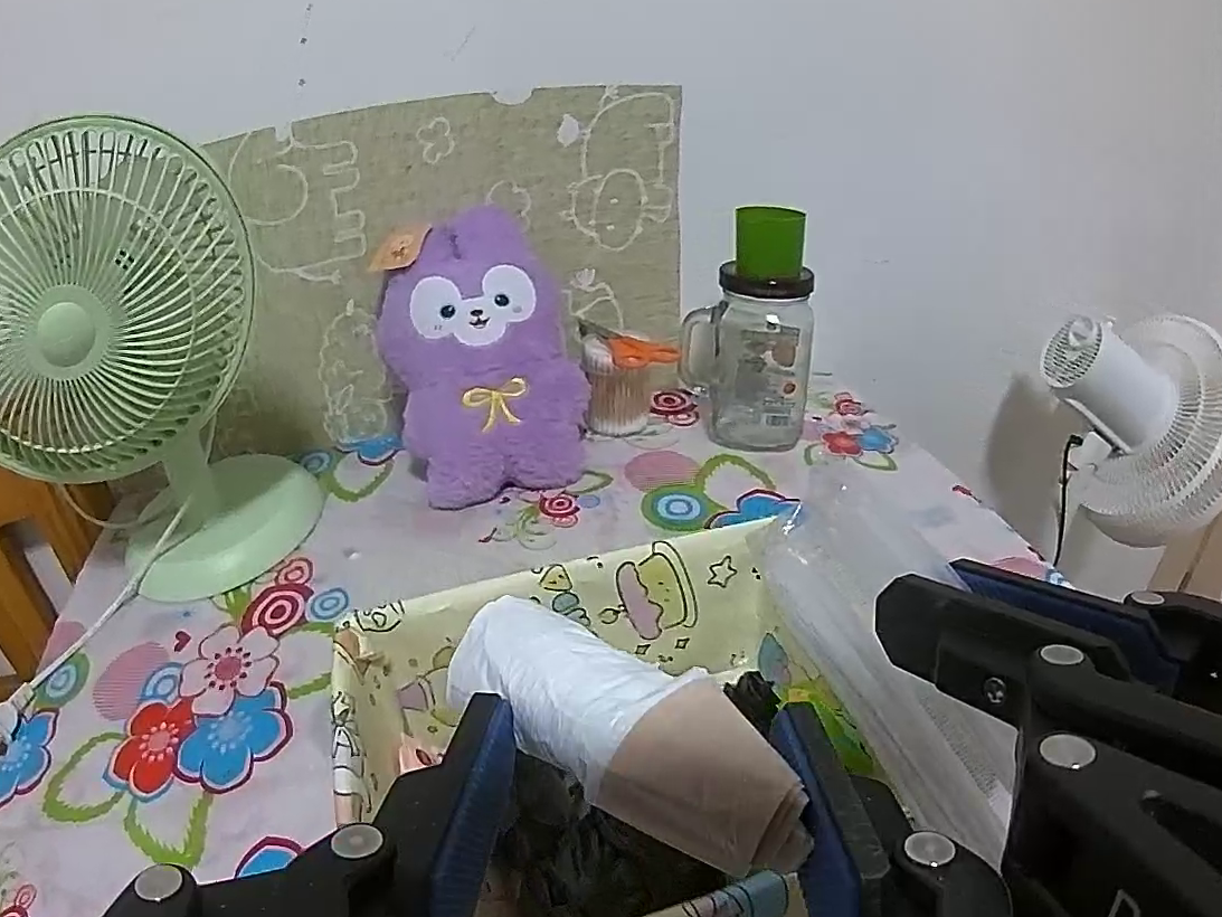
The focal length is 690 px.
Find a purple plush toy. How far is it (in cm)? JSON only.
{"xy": [470, 320], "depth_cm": 45.4}
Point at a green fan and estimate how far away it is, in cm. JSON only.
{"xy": [91, 270], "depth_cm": 24.4}
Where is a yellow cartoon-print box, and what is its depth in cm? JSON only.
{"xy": [681, 603], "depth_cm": 29.5}
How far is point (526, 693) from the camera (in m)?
0.120
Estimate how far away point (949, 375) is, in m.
0.733
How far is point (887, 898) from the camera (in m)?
0.072
